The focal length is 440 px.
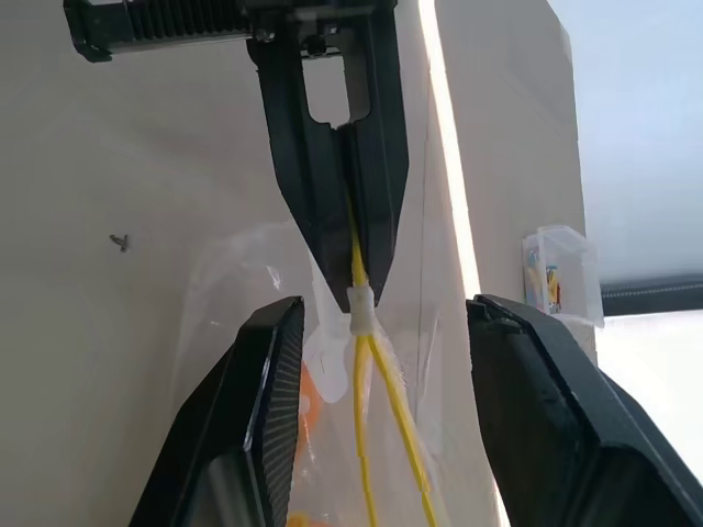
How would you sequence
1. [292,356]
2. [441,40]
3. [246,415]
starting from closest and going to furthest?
[246,415] < [292,356] < [441,40]

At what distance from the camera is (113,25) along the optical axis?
0.101 meters

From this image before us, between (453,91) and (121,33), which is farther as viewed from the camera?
(453,91)

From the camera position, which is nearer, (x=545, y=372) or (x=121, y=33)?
(x=545, y=372)

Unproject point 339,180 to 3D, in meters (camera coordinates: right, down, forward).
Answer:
(-0.001, -0.020, 0.105)

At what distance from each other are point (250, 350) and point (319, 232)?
0.040 metres

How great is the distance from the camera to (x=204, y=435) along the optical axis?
0.061 meters

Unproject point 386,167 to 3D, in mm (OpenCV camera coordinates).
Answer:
(10, -23, 106)

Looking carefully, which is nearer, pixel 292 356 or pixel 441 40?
pixel 292 356

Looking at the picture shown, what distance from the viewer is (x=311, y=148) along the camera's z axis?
3.97 inches

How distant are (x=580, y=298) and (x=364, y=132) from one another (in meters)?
0.502

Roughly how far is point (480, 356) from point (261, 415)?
0.163 feet

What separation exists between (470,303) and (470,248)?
0.328m

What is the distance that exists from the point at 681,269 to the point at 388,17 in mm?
961

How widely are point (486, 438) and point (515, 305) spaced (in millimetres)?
28

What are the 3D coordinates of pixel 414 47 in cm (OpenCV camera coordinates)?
(6.4, -19.7, 39.6)

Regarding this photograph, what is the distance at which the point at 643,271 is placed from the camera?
851mm

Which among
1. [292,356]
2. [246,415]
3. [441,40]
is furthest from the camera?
[441,40]

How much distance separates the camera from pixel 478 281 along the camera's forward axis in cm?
40.7

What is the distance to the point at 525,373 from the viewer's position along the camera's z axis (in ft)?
0.222

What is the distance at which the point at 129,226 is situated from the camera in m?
0.189

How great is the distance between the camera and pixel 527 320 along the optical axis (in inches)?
3.00

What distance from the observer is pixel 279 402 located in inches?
2.83
